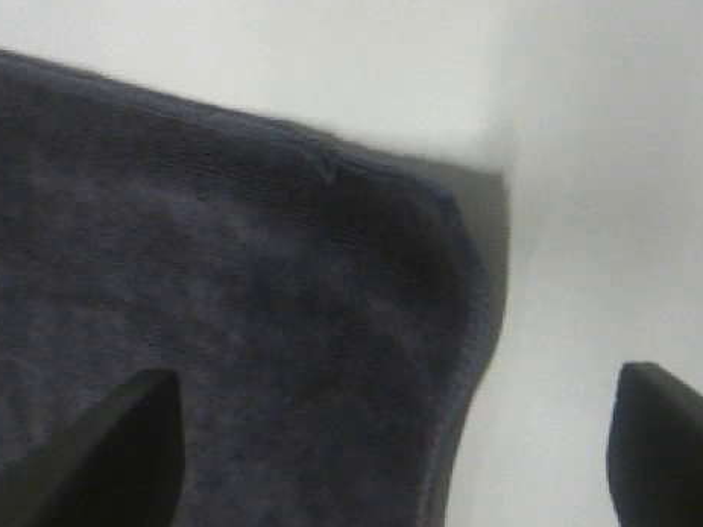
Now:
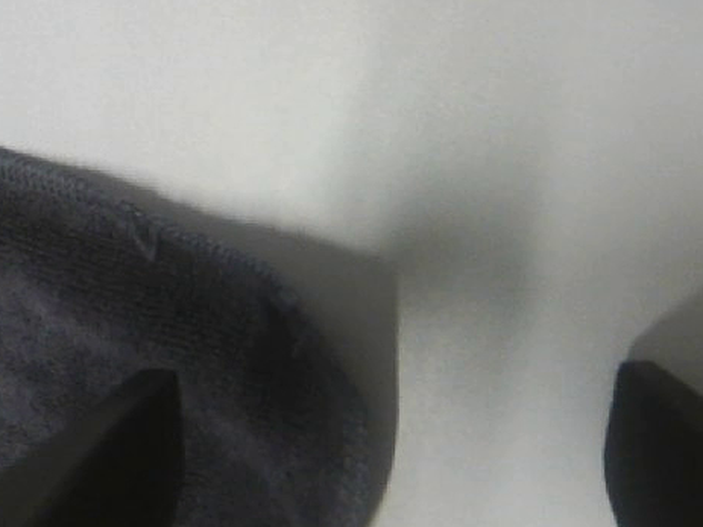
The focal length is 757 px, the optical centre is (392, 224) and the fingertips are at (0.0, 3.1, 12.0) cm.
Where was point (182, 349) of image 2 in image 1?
[351, 245]
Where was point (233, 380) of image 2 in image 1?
[387, 267]
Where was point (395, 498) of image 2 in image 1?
[502, 356]
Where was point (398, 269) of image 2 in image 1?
[513, 183]
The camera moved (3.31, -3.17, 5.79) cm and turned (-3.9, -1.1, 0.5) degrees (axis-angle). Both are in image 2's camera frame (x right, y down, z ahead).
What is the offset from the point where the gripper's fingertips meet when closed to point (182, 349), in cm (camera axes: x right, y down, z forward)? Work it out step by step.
In image 1: (351, 245)
Lens distortion: small
With the camera's turn undone = (351, 245) rotated by (3.9, 1.1, -0.5) degrees = (366, 194)
Disparity in x = 366 - 182 = 184 px
Pixels from centre = 366 - 392 = -26 px
Depth = (focal length × move right - pixels from centre × move ahead) / disparity = (757 × 3.31 - (-26) × 5.79) / 184 = (2505.67 - (-150.54)) / 184 = 2656.21 / 184 = 14.4 cm
Right of the camera = (x - centre x) × depth / focal length = (182 - 392) × 14.4 / 757 = -4.0 cm
Down from the camera = (y - centre y) × depth / focal length = (349 - 224) × 14.4 / 757 = 2.4 cm
Offset = (right, down, depth) - fingertips = (-4.0, 2.4, 14.4) - (0.0, 3.1, 12.0) = (-4.0, -0.7, 2.4) cm
Between the fingers? no
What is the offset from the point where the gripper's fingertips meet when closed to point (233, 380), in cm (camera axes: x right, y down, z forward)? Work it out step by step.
In image 1: (387, 267)
Lens distortion: small
With the camera's turn undone = (387, 267) rotated by (3.9, 1.1, -0.5) degrees = (402, 215)
Disparity in x = 402 - 233 = 169 px
Pixels from centre = 402 - 392 = 10 px
Depth = (focal length × move right - pixels from centre × move ahead) / disparity = (757 × 3.31 - 10 × 5.79) / 169 = (2505.67 - 57.9) / 169 = 2447.77 / 169 = 14.5 cm
Right of the camera = (x - centre x) × depth / focal length = (233 - 392) × 14.5 / 757 = -3.0 cm
Down from the camera = (y - centre y) × depth / focal length = (380 - 224) × 14.5 / 757 = 3.0 cm
Offset = (right, down, depth) - fingertips = (-3.0, 3.0, 14.5) - (0.0, 3.1, 12.0) = (-3.0, -0.1, 2.5) cm
Between the fingers? no
